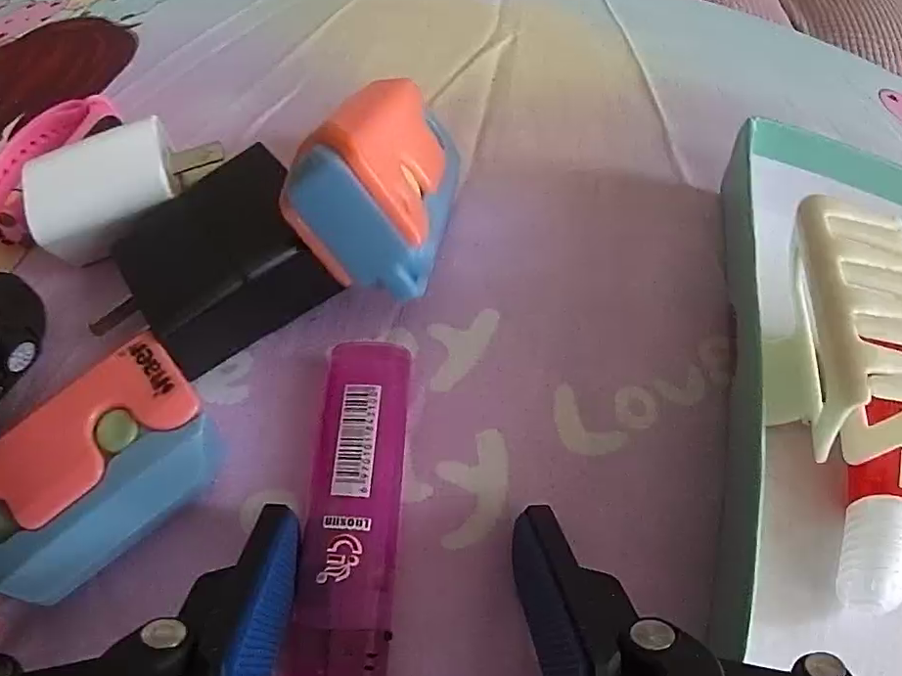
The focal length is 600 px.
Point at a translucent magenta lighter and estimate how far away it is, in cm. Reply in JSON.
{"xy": [338, 637], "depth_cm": 11.0}
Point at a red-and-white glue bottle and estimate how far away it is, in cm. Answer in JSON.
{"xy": [881, 486], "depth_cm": 9.9}
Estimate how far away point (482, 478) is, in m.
0.131
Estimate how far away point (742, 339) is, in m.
0.127
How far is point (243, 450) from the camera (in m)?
0.138
